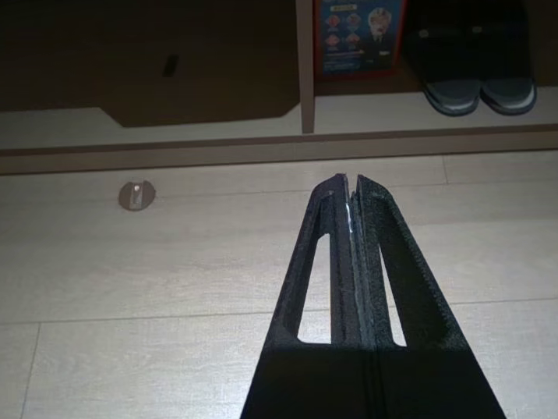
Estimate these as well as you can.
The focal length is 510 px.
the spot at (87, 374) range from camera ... 70 cm
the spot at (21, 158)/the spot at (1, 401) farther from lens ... the spot at (21, 158)
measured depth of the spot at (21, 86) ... 86 cm
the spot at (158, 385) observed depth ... 69 cm
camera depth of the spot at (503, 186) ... 79 cm
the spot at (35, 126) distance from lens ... 82 cm
